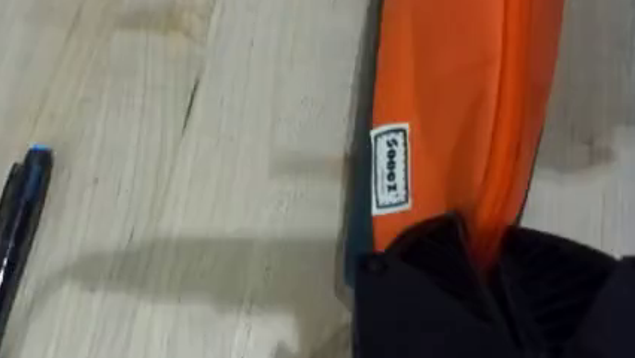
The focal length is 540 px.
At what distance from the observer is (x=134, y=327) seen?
24.7cm

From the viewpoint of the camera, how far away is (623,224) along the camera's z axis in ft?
0.909

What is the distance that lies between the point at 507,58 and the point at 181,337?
18.1 cm

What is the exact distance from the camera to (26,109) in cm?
26.9

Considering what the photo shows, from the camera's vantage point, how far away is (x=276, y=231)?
0.861 feet

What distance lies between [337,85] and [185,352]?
15.0cm

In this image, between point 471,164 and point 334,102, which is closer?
point 471,164

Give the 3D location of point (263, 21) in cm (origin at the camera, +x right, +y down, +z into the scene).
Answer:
(-2.8, -8.2, 29.0)

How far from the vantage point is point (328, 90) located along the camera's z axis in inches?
11.14

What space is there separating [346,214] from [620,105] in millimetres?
166

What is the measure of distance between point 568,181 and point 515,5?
12.8cm

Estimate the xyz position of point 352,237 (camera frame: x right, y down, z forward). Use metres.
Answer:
(0.017, 0.029, 0.263)

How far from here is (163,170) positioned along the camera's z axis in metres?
0.266

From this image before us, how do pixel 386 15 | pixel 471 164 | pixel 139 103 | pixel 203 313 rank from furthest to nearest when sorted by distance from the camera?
pixel 139 103 → pixel 203 313 → pixel 386 15 → pixel 471 164

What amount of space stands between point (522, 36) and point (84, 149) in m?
0.202

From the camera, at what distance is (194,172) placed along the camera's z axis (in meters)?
0.267

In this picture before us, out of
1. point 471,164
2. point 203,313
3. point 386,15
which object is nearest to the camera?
point 471,164

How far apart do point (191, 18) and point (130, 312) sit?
150 mm

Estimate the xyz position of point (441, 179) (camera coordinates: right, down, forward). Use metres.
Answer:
(0.045, 0.000, 0.196)

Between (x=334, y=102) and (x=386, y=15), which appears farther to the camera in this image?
(x=334, y=102)

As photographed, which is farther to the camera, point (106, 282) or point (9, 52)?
point (9, 52)

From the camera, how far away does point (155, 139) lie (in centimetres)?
27.0

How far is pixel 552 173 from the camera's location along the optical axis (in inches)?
11.07
